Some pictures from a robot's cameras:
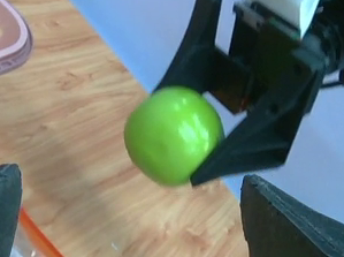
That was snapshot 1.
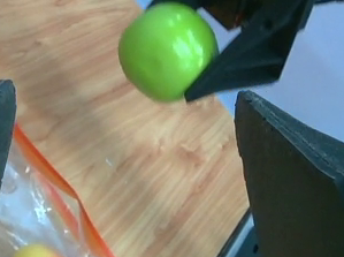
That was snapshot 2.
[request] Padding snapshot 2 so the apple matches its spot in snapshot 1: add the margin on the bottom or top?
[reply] Top.
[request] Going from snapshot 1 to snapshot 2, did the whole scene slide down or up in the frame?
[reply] Up.
